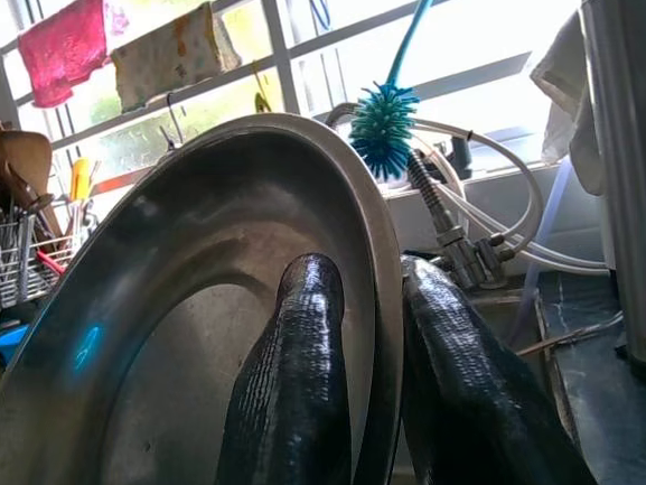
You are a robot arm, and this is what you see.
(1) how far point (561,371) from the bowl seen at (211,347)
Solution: 26.2 cm
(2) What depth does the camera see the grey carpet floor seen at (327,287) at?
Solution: not in view
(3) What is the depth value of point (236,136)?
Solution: 16.7 cm
